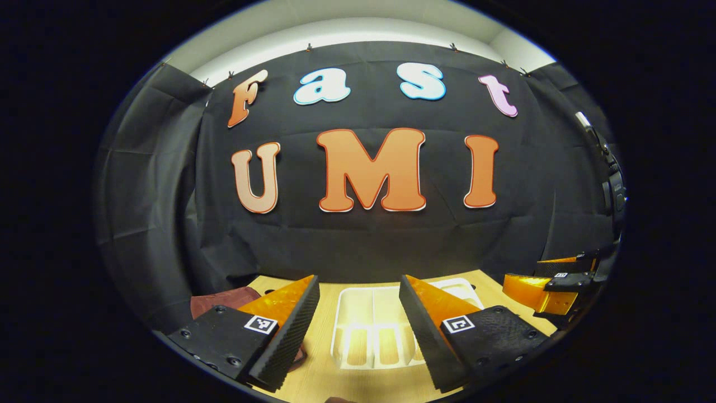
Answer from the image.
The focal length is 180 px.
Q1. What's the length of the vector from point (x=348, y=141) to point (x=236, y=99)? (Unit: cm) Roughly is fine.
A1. 71 centimetres

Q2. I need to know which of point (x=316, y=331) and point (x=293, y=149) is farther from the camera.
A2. point (x=293, y=149)

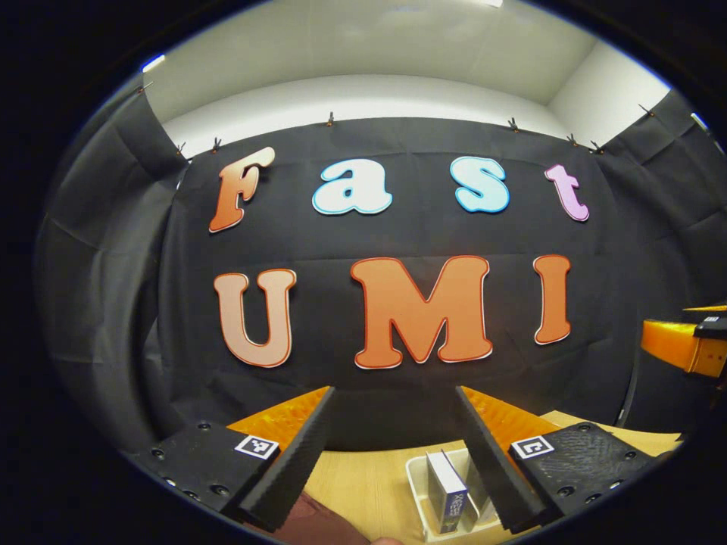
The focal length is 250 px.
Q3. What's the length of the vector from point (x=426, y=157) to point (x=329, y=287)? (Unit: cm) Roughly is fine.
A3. 58 centimetres

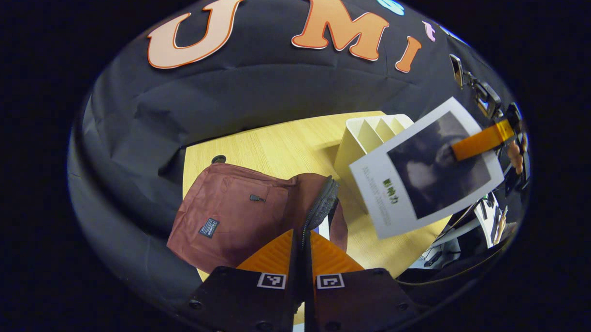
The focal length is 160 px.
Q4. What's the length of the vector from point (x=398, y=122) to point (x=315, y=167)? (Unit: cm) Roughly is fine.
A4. 37 centimetres

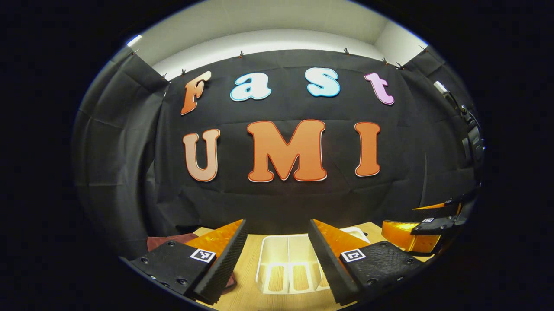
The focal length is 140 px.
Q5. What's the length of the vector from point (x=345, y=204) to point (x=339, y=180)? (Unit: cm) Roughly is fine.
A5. 18 centimetres

